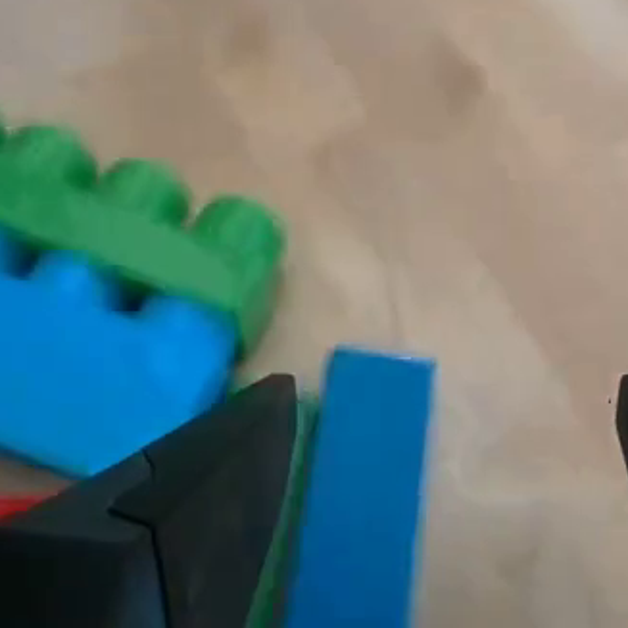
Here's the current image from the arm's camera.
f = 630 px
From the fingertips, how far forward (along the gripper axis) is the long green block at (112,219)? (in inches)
about 2.6in

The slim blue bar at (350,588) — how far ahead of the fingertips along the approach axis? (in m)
about 0.018m

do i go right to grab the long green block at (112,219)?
no

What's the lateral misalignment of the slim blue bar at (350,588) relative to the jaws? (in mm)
left by 23mm

